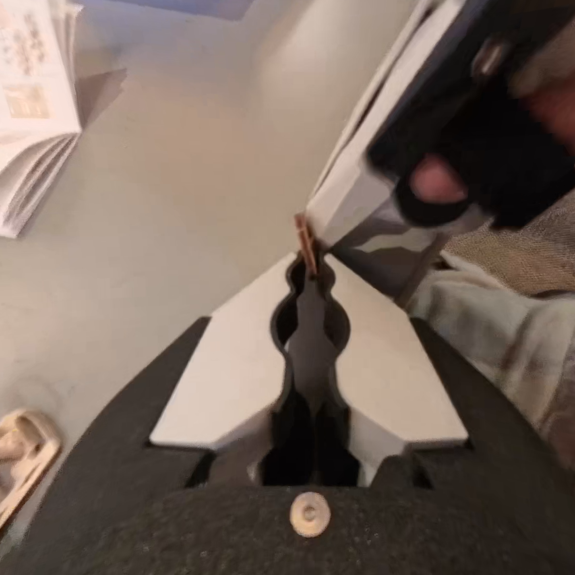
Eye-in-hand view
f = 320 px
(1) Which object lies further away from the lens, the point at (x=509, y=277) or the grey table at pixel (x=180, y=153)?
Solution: point at (x=509, y=277)
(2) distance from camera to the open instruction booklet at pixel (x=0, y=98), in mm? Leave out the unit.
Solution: 273
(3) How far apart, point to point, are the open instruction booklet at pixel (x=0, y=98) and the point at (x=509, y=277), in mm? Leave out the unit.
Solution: 884
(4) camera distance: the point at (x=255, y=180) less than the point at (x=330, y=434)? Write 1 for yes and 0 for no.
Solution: 0
